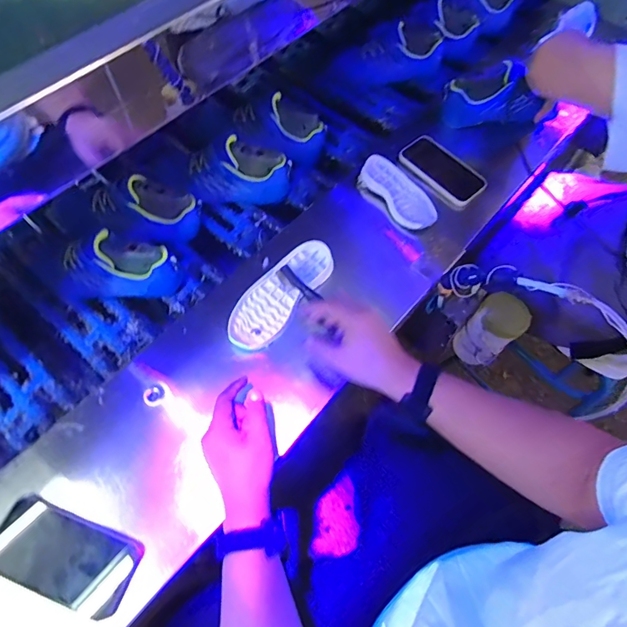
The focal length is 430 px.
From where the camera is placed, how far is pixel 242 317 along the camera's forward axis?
62.8cm

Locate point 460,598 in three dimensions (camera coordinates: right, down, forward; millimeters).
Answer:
(133, 257, 389)

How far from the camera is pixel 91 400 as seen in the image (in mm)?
579

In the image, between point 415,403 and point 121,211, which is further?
point 121,211

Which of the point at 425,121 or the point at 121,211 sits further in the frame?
the point at 425,121

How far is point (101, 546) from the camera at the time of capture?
49.8 centimetres

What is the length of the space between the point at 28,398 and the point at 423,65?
967 millimetres

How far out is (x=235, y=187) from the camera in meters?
0.741

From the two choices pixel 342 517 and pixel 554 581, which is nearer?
pixel 554 581

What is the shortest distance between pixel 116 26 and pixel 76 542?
0.554m

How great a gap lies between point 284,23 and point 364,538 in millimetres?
1189

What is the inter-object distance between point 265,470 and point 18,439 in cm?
37.1

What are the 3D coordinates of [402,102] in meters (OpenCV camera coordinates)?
(0.186, -0.445, 0.907)

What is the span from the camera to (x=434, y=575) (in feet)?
1.373

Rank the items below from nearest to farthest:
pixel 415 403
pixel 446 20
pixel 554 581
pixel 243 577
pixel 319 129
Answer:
pixel 554 581 → pixel 243 577 → pixel 415 403 → pixel 319 129 → pixel 446 20

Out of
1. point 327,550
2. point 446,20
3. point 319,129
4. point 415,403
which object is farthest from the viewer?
point 327,550

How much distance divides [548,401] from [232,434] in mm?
1211

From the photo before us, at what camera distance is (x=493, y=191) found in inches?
35.10

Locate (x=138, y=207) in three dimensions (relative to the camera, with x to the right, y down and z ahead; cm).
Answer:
(-27.7, -16.8, 68.3)

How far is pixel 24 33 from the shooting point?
39.4 centimetres

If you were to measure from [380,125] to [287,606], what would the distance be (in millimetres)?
864

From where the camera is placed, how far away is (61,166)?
1.032m

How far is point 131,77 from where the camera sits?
3.203 ft
